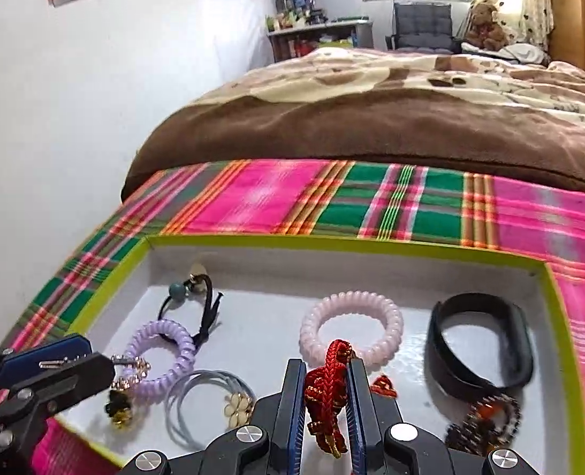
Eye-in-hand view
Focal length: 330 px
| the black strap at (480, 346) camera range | 15 cm |
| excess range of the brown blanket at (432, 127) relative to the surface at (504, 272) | 42 cm |
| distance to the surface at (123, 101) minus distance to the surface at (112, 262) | 108 cm |
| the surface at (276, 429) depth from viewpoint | 8 cm |
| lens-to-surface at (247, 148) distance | 69 cm |
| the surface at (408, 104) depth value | 67 cm |
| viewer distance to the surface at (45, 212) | 110 cm |
